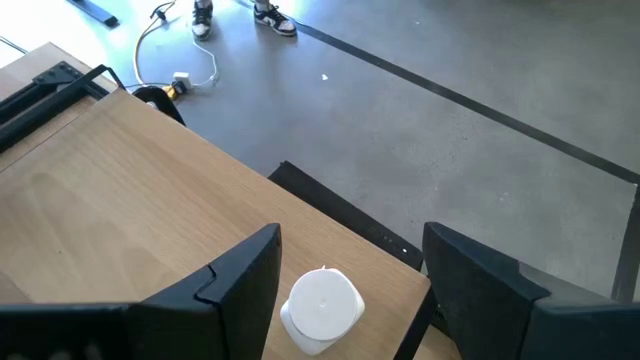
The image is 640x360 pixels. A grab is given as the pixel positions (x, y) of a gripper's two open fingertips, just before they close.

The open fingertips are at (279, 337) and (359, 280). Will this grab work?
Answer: Yes

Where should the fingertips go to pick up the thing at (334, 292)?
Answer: [[276, 301], [375, 321]]

